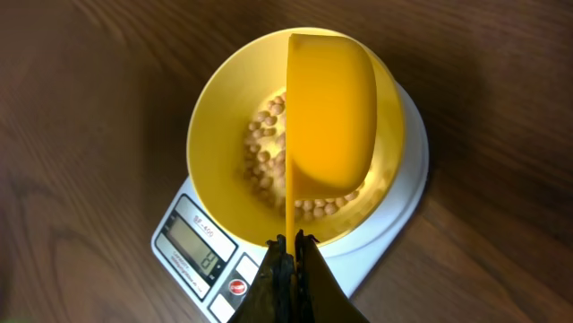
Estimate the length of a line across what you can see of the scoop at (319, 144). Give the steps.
Real span ≈ 2.9 cm
Opposite edges: (286, 144), (373, 144)
Apparent span = 373 − 286 = 87 px
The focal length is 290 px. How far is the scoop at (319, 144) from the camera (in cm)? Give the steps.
Depth = focal length × real span ÷ apparent span = 290 × 2.9 ÷ 87 = 9.7 cm
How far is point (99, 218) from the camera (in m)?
0.30
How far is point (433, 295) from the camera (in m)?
0.18
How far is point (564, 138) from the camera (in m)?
0.18
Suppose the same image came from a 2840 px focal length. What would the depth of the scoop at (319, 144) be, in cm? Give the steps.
Depth = focal length × real span ÷ apparent span = 2840 × 2.9 ÷ 87 = 94.7 cm
